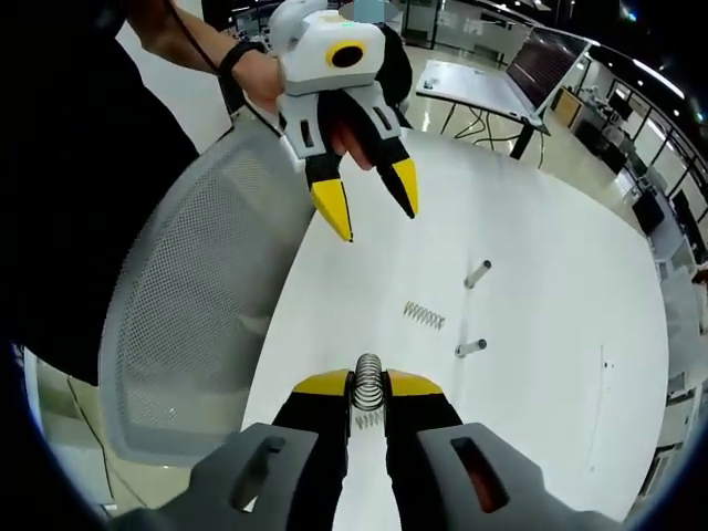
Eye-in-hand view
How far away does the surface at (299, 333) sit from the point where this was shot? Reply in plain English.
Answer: It's 10.7 inches away.
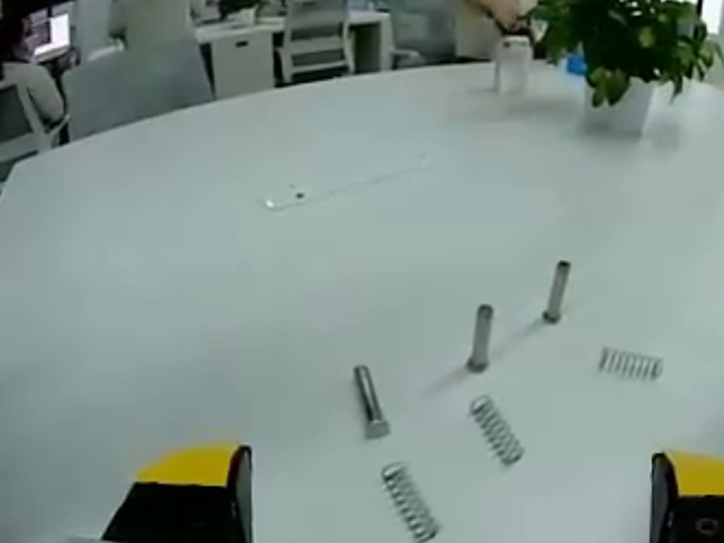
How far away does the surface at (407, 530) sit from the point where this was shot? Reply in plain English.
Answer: It's 9.6 inches away.
